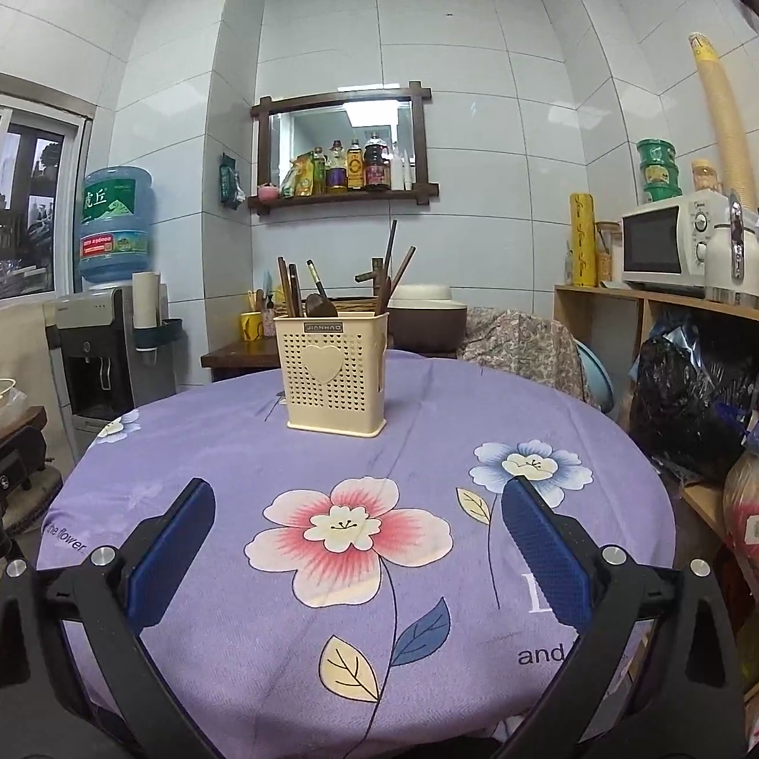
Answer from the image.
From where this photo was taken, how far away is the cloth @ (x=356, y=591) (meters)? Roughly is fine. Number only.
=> 0.21
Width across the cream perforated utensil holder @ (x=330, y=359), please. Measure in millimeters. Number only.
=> 136
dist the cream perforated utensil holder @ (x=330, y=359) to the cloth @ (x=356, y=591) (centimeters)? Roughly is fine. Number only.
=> 29
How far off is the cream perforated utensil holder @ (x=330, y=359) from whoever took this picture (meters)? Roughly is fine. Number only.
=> 0.45
